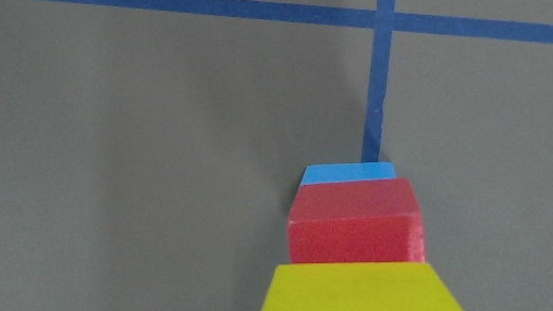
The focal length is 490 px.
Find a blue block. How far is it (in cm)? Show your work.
Position in the image: (337, 173)
Edge pixels: (304, 175), (393, 168)
Size in pixels = √((393 − 304)² + (175 − 168)²) = 89 px
Actual size ≈ 4.7 cm
Distance from the camera = focal length × actual size ÷ size in pixels = 490 × 4.7 ÷ 89 = 25.9 cm
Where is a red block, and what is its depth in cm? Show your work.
Position in the image: (356, 221)
Edge pixels: (289, 221), (421, 220)
Size in pixels = √((421 − 289)² + (221 − 220)²) = 132 px
Actual size ≈ 5.1 cm
Distance from the camera = focal length × actual size ÷ size in pixels = 490 × 5.1 ÷ 132 = 18.9 cm
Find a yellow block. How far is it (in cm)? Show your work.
Position in the image: (348, 301)
Edge pixels: (264, 303), (456, 303)
Size in pixels = 456 − 264 = 192 px
Actual size ≈ 5.5 cm
Distance from the camera = focal length × actual size ÷ size in pixels = 490 × 5.5 ÷ 192 = 14.0 cm
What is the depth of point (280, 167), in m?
0.283
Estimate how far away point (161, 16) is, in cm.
27.7
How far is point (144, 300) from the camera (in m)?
0.298
